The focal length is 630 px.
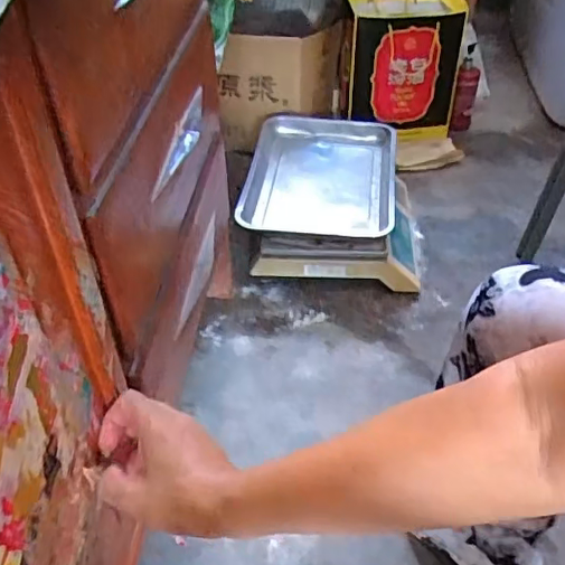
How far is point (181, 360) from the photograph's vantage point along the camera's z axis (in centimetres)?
101.2

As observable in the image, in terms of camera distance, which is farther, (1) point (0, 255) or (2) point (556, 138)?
(2) point (556, 138)

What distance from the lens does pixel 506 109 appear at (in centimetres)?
154.7

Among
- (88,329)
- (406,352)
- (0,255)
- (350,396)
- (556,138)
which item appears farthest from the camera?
(556,138)

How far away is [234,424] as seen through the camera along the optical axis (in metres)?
0.949

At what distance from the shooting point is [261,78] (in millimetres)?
1334

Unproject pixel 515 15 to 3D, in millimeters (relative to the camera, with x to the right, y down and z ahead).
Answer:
(654, -751, 1714)

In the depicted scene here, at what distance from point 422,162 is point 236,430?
0.781 meters

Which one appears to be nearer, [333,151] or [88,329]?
[88,329]

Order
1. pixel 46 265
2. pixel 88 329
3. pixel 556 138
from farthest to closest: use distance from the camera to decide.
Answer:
pixel 556 138, pixel 88 329, pixel 46 265

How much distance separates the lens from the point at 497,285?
48.9cm

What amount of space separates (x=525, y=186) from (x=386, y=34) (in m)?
0.450

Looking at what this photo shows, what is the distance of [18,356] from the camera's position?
35.9 centimetres

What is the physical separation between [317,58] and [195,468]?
3.560 ft

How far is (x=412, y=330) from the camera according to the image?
3.548 feet

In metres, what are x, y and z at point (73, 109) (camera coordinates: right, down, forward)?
(-0.143, -0.119, 0.430)

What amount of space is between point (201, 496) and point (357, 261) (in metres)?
0.713

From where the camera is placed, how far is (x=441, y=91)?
1430 mm

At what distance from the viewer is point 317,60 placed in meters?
1.340

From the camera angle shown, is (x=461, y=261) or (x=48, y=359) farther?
(x=461, y=261)

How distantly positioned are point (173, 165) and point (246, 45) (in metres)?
0.752

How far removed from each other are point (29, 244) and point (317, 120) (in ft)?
3.300

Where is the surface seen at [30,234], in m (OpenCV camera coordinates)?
(-0.149, -0.029, 0.374)
